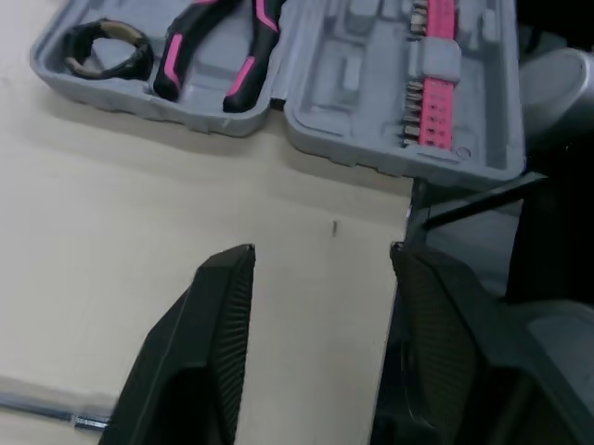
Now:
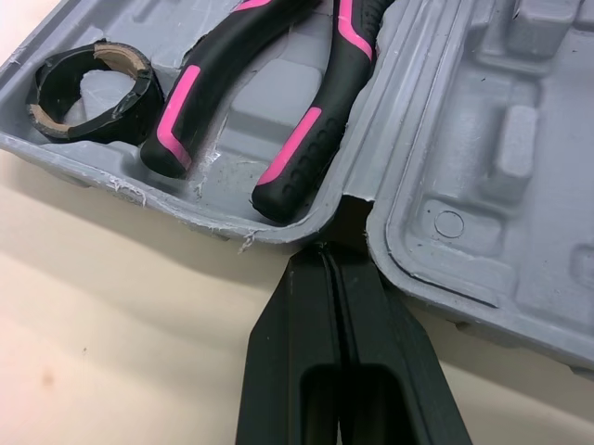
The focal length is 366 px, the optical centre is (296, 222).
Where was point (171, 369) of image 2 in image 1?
[29, 184]
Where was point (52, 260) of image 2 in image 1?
out of view
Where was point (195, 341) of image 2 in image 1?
[44, 171]
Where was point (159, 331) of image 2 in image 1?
[22, 167]
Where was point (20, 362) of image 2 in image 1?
out of view
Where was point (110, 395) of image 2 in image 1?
out of view
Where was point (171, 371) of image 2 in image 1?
[29, 185]
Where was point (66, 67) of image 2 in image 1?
moved
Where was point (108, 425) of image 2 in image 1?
out of view
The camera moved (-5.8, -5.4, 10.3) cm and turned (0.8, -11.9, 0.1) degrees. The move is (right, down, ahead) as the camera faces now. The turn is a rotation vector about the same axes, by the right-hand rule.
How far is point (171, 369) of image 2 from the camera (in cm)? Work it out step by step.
Match in image 1: (29, 184)
Lens distortion: small
With the camera's turn undone = (29, 184) rotated by (-0.8, 11.9, -0.1) degrees = (132, 194)
Shift in y = 194 - 369 = -175 px
Pixels from centre = 194 - 222 = -28 px
Depth = (focal length * move down - pixels from centre * move ahead) / shift = (366 * (-5.4) - (-28) * 10.3) / (-175) = (-1976.4 - (-288.4)) / (-175) = -1688 / (-175) = 9.6 cm
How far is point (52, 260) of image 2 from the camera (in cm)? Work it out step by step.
Match in image 1: out of view, so can't triangulate
Depth ≈ 11.3 cm
